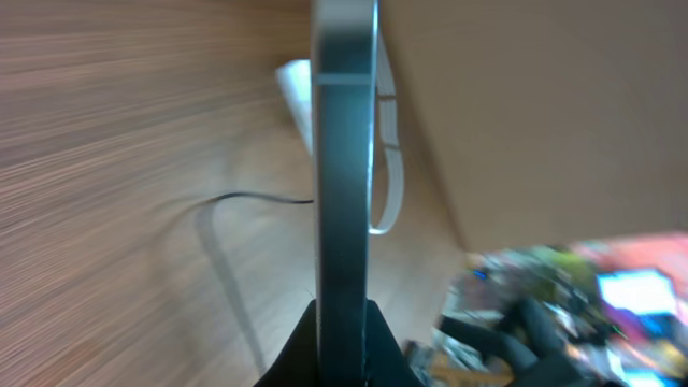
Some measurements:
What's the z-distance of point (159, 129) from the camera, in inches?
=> 13.8 inches
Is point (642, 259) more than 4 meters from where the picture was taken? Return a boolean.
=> false
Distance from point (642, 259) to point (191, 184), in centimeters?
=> 260.7 centimeters
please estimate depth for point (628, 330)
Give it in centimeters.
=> 211.3 centimeters
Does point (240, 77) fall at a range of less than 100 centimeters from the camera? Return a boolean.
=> true
